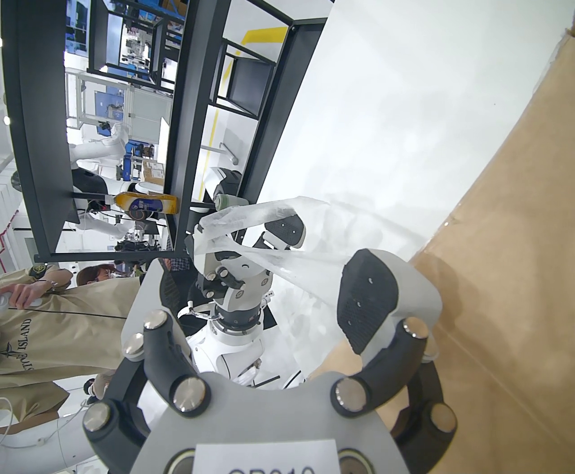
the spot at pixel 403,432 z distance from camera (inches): 2.6
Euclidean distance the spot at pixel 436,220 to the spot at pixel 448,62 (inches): 6.9
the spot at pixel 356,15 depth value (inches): 11.8
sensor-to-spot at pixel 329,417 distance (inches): 2.2
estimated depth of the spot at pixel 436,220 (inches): 9.1
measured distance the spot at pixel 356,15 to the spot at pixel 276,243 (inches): 14.8
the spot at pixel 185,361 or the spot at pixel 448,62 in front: spot at pixel 185,361
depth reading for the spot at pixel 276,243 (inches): 10.7
